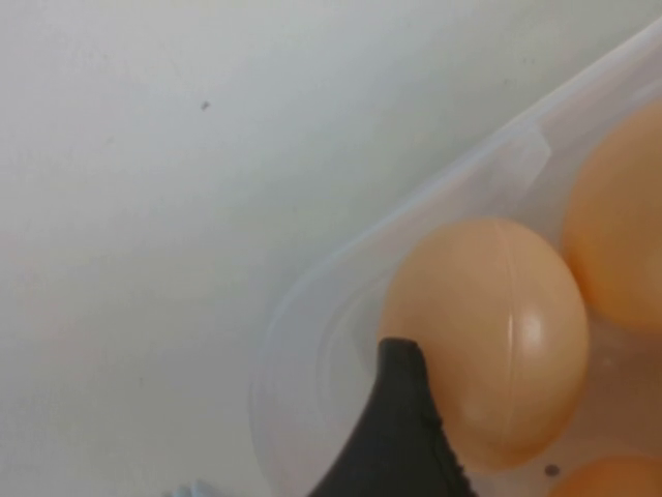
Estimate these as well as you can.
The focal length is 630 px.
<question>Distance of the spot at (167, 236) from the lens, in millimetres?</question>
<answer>196 millimetres or so.</answer>
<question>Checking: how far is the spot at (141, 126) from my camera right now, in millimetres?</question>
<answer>I'd say 203 millimetres.</answer>
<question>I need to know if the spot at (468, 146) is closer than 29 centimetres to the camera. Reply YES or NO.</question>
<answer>YES</answer>
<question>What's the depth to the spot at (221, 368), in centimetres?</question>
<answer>The spot at (221, 368) sits about 18.6 centimetres away.</answer>
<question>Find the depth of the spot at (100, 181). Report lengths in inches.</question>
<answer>That's 8.0 inches.</answer>
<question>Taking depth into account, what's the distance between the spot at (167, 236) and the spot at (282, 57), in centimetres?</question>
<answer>I'd say 6.6 centimetres.</answer>
